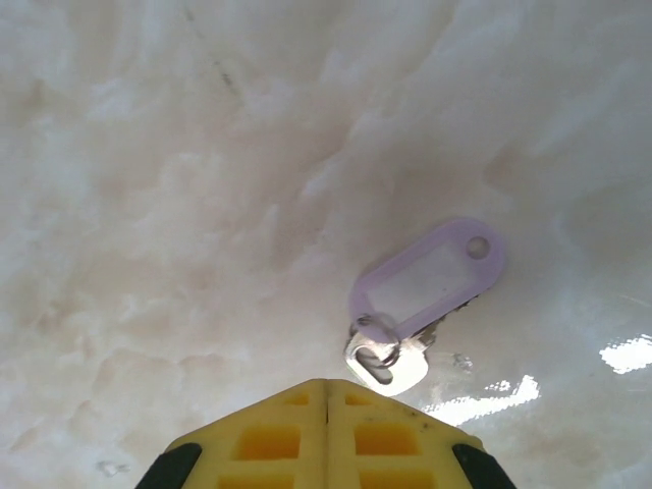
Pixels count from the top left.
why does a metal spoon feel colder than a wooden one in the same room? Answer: Metal conducts heat away from your hand faster than wood does.
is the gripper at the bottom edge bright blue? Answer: No, the gripper is yellow with dark parts at its sides.
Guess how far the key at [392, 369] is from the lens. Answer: About 0.128 metres from the camera.
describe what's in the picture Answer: A key with a pale purple tag lies on a glossy, cream marbled surface, with a yellow gripper at the bottom edge.
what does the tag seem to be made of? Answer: Looks like plastic
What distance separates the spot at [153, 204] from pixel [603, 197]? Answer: About 0.141 metres.
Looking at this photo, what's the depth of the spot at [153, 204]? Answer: The spot at [153, 204] sits about 0.143 metres away.
